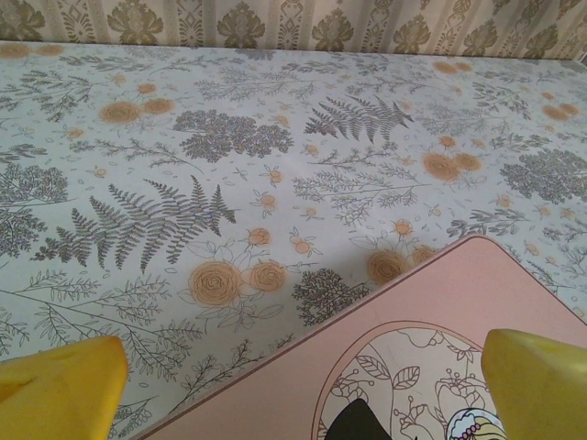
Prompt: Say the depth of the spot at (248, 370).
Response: 16.0 centimeters

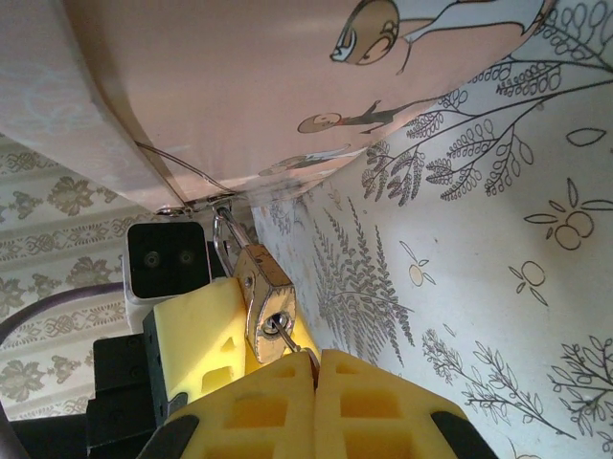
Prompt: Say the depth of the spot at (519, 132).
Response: 7.5 centimeters

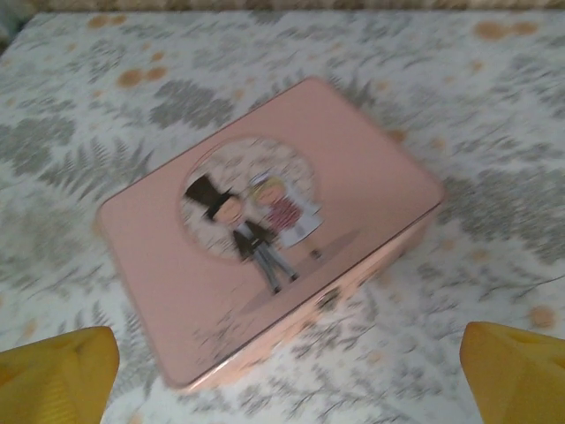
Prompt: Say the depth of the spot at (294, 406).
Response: 28.2 centimeters

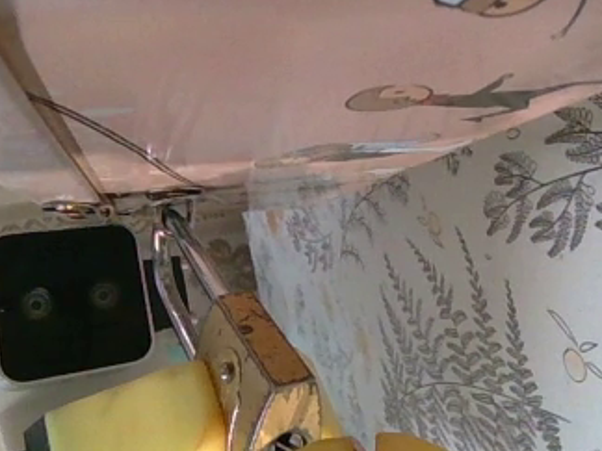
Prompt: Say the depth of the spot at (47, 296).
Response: 20.4 centimeters

